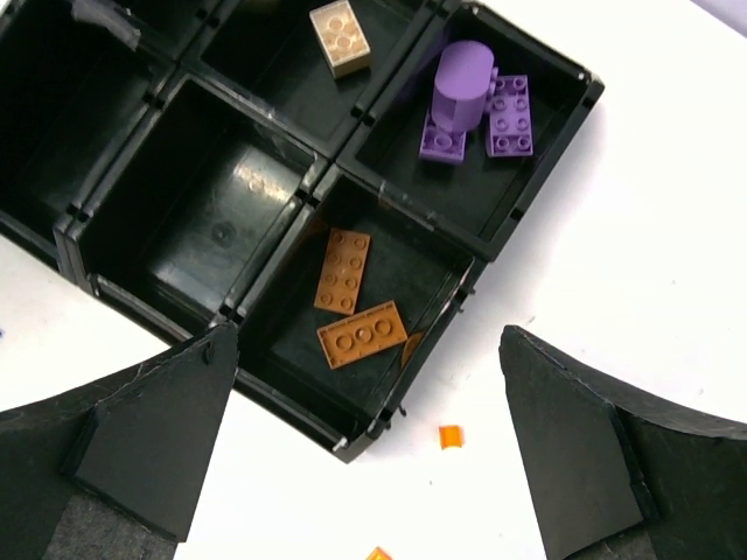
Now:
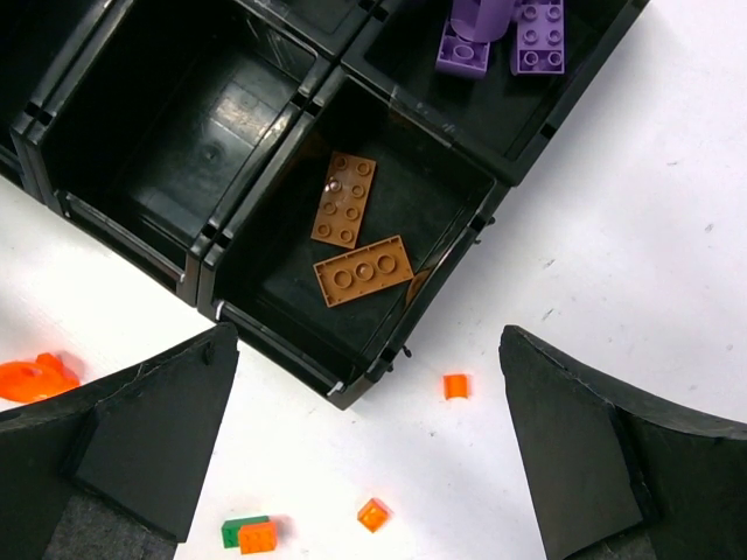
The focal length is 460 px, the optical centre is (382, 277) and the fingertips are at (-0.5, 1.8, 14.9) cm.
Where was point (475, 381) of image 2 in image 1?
[467, 431]
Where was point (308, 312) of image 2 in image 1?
[313, 372]
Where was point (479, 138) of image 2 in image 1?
[458, 219]
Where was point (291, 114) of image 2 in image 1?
[294, 206]
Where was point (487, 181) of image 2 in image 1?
[467, 257]
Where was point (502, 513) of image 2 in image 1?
[500, 553]
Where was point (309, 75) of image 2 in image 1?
[309, 171]
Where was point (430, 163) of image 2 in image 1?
[418, 236]
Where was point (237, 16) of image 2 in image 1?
[246, 121]
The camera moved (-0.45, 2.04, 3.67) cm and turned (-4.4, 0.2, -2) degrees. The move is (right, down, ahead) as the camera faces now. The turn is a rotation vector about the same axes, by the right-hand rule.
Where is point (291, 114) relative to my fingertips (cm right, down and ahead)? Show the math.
Same point in image 1: (294, 206)
Lens distortion: small
Corrected for the turn = (294, 206) rotated by (4.4, -0.2, 2) degrees = (294, 166)
Shift in y = 166 - 114 = 52 px
Pixels from centre = 166 - 277 = -111 px
Depth = (focal length * move down - pixels from centre * move ahead) / shift = (460 * 2.04 - (-111) * 3.67) / 52 = (938.4 - (-407.37)) / 52 = 1345.77 / 52 = 25.9 cm
Right of the camera = (x - centre x) * depth / focal length = (291 - 382) * 25.9 / 460 = -5.1 cm
Down from the camera = (y - centre y) * depth / focal length = (114 - 277) * 25.9 / 460 = -9.2 cm
Offset = (right, down, depth) - fingertips = (-5.1, -9.2, 25.9) - (-0.5, 1.8, 14.9) = (-4.6, -11.0, 11.0) cm
Is that point where the fingertips would close? no
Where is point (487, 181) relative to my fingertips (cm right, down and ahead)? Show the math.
Same point in image 1: (467, 257)
Lens distortion: small
Corrected for the turn = (467, 257) rotated by (4.4, -0.2, 2) degrees = (467, 224)
Shift in y = 224 - 181 = 43 px
Pixels from centre = 224 - 277 = -53 px
Depth = (focal length * move down - pixels from centre * move ahead) / shift = (460 * 2.04 - (-53) * 3.67) / 43 = (938.4 - (-194.51)) / 43 = 1132.91 / 43 = 26.3 cm
Right of the camera = (x - centre x) * depth / focal length = (487 - 382) * 26.3 / 460 = 6.0 cm
Down from the camera = (y - centre y) * depth / focal length = (181 - 277) * 26.3 / 460 = -5.5 cm
Offset = (right, down, depth) - fingertips = (6.0, -5.5, 26.3) - (-0.5, 1.8, 14.9) = (6.5, -7.3, 11.4) cm
Is that point where the fingertips would close? no
